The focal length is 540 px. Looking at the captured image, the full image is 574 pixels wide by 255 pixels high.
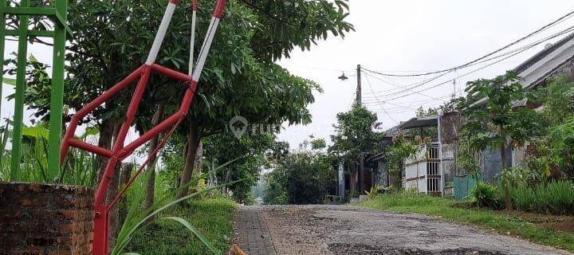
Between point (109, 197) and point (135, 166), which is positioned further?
point (135, 166)

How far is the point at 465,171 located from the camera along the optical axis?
18641mm

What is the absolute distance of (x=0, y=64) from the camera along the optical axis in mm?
2543

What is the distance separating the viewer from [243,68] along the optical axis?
4.93 meters

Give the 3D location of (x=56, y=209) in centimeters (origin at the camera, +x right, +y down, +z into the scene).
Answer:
(-91, 32, 212)

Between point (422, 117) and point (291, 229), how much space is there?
1681 cm

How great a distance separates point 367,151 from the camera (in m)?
29.2

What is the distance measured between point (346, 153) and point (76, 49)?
25.4 m

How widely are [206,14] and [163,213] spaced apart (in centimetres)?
536

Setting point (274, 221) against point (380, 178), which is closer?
point (274, 221)

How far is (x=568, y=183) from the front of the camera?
40.6ft

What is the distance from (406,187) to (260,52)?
18500 millimetres

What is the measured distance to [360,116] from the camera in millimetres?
28719

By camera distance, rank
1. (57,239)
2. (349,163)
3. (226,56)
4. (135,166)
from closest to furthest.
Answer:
1. (57,239)
2. (226,56)
3. (135,166)
4. (349,163)

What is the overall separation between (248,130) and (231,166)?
9.23m

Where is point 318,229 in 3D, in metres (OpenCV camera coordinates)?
(0.59, 1.90, 10.09)

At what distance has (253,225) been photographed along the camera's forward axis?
10203 mm

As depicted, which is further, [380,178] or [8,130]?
[380,178]

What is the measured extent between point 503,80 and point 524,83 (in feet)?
26.5

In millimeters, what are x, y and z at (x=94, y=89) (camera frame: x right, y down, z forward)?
(-1714, -337, 4816)

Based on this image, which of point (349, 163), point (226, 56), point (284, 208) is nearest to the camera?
point (226, 56)

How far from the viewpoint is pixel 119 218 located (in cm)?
630

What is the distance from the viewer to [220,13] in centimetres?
327
